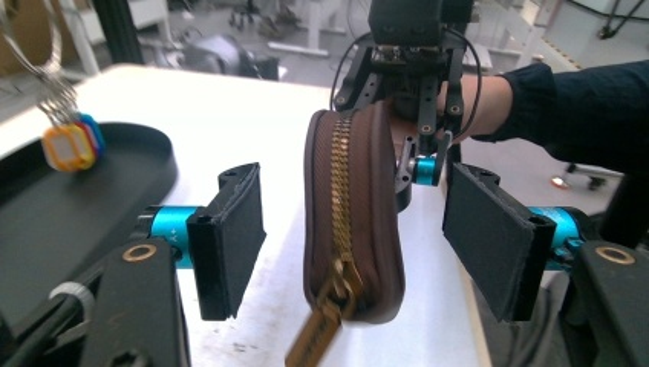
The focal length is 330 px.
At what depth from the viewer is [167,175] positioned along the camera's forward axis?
13.00 inches

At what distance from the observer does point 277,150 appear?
41.3 cm

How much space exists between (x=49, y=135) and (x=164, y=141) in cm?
9.8

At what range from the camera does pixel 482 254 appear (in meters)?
0.087

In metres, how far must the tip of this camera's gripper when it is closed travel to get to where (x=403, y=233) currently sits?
0.220

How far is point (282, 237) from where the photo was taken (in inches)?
11.91

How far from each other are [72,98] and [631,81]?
50.4cm

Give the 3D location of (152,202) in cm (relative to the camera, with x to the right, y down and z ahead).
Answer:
(-16.1, 1.8, 30.8)

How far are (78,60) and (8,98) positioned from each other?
57.1cm

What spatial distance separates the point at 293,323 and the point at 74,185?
10.52 inches

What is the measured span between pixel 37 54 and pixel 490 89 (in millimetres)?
2737

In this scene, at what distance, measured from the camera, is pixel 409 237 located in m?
0.315

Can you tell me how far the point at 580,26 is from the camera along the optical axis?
2722mm

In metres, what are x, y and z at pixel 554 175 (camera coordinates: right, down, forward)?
(1.137, -0.041, 1.630)

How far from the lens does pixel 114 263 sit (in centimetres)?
6.2

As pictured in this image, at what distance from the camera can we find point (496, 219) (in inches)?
3.20

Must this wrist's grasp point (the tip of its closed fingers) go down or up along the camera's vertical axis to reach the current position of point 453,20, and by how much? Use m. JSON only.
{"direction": "up", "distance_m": 0.103}

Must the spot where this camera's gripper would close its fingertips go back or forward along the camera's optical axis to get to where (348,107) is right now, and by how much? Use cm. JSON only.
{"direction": "forward", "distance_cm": 10.5}

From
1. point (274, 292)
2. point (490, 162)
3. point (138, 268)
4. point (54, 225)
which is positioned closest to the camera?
point (138, 268)

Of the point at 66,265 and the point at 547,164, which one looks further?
the point at 547,164

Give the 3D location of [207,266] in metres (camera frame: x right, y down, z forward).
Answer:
(-0.027, 0.019, 0.077)

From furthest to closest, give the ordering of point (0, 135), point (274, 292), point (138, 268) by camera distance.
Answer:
1. point (0, 135)
2. point (274, 292)
3. point (138, 268)

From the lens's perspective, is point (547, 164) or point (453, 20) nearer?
point (453, 20)

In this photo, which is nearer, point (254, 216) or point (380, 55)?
point (254, 216)

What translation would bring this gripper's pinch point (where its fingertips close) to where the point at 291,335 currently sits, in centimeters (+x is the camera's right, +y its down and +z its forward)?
(-3.3, 9.9, 11.9)

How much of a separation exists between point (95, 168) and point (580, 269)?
0.418 metres

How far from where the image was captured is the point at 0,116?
63.20 inches
